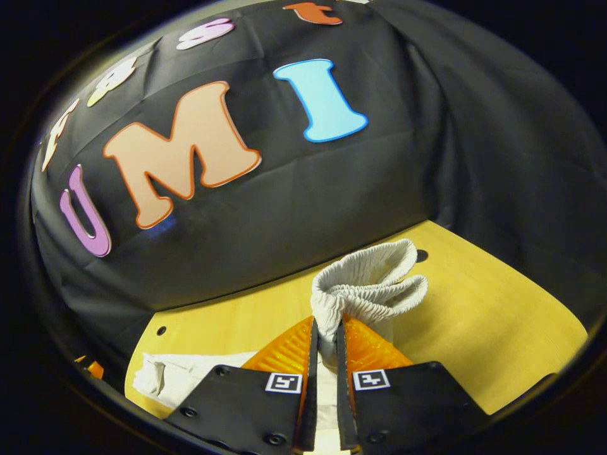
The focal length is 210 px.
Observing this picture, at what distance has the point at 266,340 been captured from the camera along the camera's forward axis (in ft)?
1.220

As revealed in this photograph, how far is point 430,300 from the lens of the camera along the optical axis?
308 mm

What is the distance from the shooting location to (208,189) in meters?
0.440

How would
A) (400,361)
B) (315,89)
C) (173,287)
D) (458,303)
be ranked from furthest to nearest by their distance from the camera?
(173,287) → (315,89) → (458,303) → (400,361)

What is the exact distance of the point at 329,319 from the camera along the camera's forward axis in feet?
0.386

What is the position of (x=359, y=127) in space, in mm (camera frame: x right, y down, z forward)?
(132, -284, 431)

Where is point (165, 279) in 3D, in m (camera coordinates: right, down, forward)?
(-0.456, 0.183, 0.526)

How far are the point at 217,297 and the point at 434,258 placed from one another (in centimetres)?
65.5

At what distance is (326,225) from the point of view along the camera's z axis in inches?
20.35

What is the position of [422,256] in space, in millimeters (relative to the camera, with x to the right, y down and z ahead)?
(290, 80, 432)

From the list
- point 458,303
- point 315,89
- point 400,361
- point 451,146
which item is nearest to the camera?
point 400,361

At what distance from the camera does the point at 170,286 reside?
541mm

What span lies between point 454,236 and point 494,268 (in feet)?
0.588

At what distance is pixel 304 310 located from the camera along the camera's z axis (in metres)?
0.427

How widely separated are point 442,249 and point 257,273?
0.507 metres

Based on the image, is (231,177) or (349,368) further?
(231,177)

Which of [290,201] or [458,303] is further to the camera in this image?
[290,201]

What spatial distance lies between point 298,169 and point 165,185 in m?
0.340

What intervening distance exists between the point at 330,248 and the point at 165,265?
0.505m

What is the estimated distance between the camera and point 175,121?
1.156 feet

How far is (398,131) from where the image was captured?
44.0 cm

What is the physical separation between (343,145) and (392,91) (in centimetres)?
26.2
